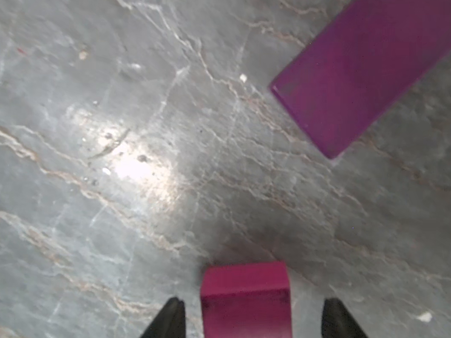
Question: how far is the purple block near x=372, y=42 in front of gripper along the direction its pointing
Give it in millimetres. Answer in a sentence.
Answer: The forward distance from the fingertips along the approach axis to the purple block near x=372, y=42 is 23 millimetres.

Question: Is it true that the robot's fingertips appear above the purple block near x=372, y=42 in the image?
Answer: No.

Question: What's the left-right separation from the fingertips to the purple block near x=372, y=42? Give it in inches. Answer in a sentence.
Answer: The left-right offset of the purple block near x=372, y=42 with respect to the end effector is 1.2 inches to the right.

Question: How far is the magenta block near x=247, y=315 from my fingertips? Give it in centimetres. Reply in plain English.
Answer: Straight-line range from the fingertips to the magenta block near x=247, y=315: 0.5 centimetres.

